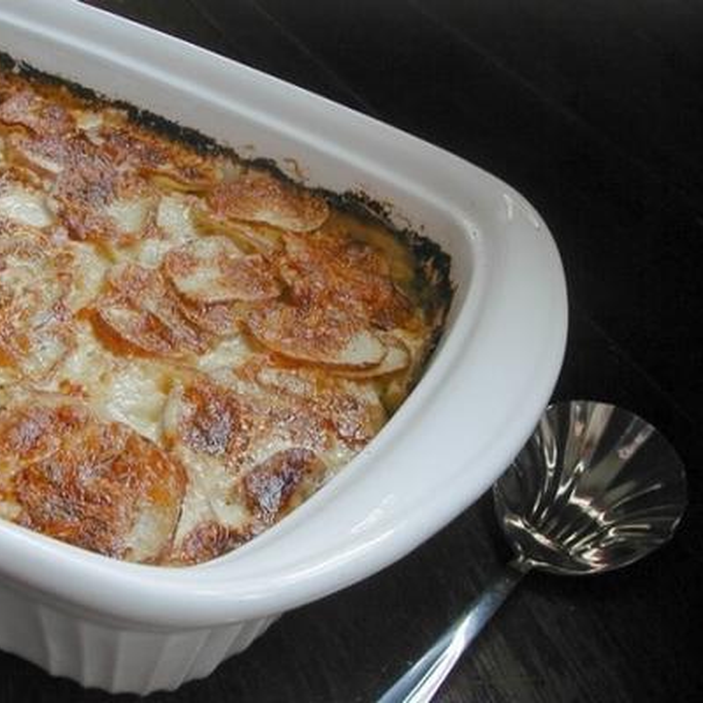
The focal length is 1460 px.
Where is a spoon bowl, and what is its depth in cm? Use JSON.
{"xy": [591, 491], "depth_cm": 51.7}
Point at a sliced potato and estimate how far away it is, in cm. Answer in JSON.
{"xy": [53, 468], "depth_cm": 44.4}
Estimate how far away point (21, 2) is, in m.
0.575
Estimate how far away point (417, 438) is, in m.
0.423
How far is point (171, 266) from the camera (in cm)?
50.5
